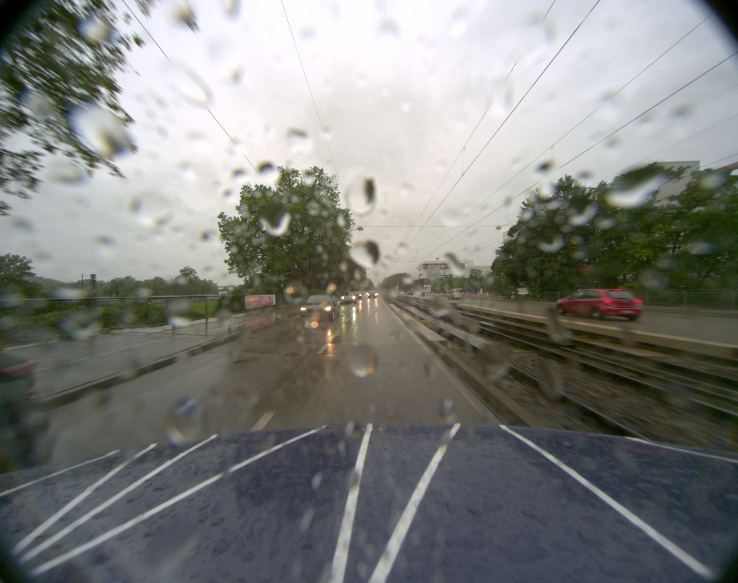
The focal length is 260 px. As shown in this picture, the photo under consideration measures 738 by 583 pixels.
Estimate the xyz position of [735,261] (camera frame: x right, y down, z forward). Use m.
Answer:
(26.54, -2.41, 18.87)

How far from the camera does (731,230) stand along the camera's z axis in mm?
20391

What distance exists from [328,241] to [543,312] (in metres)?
22.3

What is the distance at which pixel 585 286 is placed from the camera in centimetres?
2995

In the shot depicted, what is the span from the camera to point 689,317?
13.3 m

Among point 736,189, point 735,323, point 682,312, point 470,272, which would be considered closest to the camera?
point 735,323

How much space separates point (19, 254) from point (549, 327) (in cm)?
7400

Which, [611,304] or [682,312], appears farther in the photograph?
[682,312]

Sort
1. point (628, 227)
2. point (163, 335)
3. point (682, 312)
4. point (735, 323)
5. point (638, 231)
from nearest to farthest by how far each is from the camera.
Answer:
point (163, 335) → point (735, 323) → point (682, 312) → point (638, 231) → point (628, 227)

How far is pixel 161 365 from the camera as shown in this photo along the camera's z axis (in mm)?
5683

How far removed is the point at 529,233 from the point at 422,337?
3371 cm

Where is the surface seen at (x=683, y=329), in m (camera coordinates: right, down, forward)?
(11.51, 1.30, 9.54)

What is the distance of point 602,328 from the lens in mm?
9111

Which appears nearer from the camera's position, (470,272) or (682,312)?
(682,312)

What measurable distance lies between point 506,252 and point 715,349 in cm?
3601

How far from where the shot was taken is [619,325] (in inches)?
416

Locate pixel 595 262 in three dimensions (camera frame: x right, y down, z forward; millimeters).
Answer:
(25380, -3637, 29207)

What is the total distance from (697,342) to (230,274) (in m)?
34.6

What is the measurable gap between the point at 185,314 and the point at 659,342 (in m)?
16.3

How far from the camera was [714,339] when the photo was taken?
25.3 ft

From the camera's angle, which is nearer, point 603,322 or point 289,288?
point 603,322

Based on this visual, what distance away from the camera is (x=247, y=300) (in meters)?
16.6

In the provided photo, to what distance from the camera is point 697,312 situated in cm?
1447
